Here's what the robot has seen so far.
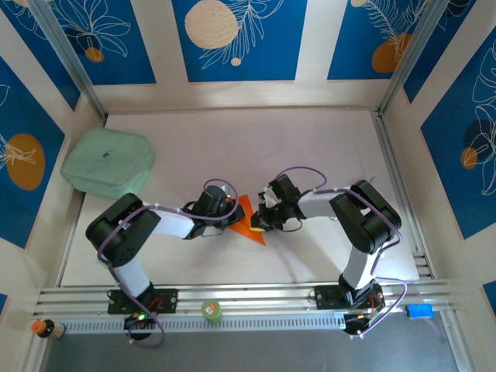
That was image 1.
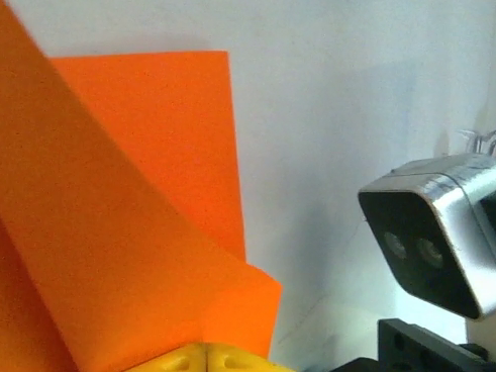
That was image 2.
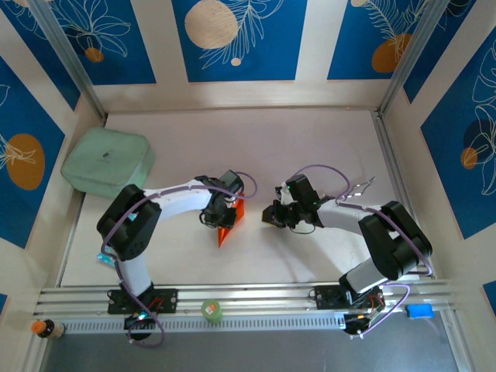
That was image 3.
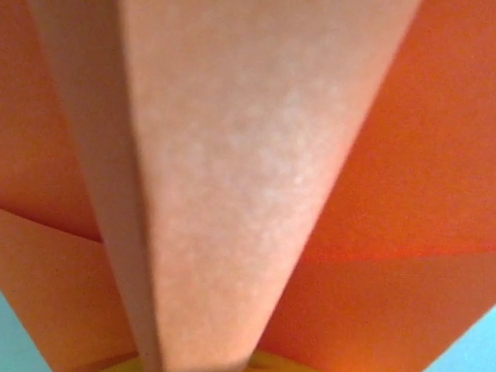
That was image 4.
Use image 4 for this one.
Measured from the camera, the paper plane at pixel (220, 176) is 48 millimetres away.
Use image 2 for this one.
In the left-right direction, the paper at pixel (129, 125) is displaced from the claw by 17 millimetres to the left.
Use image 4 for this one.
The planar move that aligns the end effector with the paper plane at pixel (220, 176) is 1 millimetre to the right and 55 millimetres up.
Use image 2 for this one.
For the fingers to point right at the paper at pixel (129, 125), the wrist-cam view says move up.
